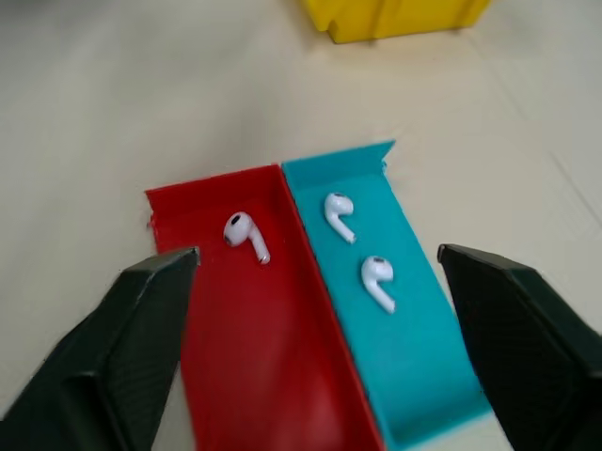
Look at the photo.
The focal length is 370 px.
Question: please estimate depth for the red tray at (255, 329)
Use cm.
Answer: 20.5 cm

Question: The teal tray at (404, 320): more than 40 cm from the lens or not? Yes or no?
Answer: no

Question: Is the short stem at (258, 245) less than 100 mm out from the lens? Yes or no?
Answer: no

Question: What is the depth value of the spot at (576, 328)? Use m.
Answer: 0.062 m

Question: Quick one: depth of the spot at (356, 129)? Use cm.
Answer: 28.3 cm

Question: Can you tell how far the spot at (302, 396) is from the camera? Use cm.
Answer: 19.4 cm

